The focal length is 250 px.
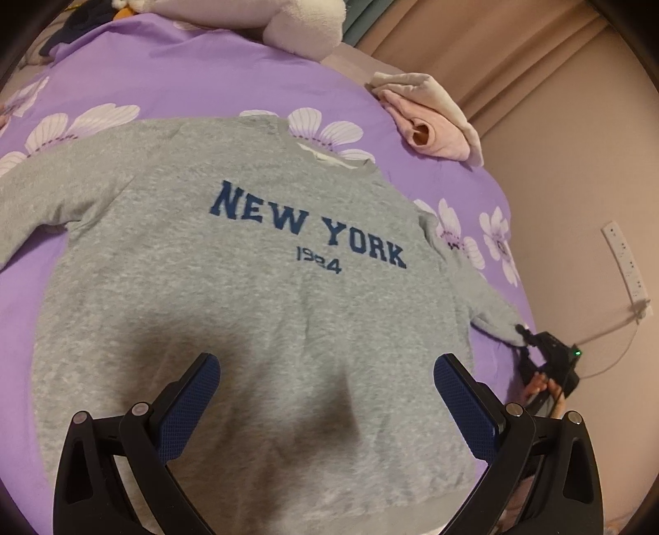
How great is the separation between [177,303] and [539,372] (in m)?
0.55

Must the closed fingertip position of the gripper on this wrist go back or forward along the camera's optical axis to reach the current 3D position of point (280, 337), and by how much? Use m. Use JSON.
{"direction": "forward", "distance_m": 0.044}

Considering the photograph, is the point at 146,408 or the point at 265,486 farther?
the point at 265,486

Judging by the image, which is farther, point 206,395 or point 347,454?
point 347,454

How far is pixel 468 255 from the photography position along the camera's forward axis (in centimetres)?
43.0

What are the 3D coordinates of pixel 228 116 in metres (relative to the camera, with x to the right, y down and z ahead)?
(-0.133, -0.221, 0.266)

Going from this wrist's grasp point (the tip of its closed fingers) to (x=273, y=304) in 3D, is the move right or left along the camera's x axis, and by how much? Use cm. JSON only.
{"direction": "left", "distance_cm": 4.1}

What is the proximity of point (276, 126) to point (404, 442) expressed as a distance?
0.38 metres

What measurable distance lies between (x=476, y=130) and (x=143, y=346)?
1684mm

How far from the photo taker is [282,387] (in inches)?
6.16

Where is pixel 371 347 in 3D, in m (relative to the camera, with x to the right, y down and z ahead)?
(0.037, 0.056, 0.212)

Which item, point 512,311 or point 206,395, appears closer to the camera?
point 206,395

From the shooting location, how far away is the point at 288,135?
0.29 m

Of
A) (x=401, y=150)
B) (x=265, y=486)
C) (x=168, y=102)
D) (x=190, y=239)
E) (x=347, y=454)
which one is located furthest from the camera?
(x=401, y=150)

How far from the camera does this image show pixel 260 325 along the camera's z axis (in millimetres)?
171

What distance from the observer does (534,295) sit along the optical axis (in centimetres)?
82.3

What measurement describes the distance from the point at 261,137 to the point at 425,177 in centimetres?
31.7

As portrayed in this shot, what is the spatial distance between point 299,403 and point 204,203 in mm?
173

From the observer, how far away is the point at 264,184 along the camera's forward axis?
0.798 feet

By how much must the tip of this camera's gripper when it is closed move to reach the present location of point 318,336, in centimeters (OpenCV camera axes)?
(-0.8, 0.6, 6.1)

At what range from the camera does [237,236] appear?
0.646 ft

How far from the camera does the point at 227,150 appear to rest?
0.782 feet

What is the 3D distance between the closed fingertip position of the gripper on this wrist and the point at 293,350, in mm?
52

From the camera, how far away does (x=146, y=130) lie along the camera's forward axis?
0.19 meters

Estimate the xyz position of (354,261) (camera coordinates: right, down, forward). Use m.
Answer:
(0.026, -0.021, 0.253)

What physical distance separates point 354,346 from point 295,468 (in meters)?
0.11

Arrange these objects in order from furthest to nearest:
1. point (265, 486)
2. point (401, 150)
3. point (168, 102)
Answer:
point (401, 150), point (168, 102), point (265, 486)
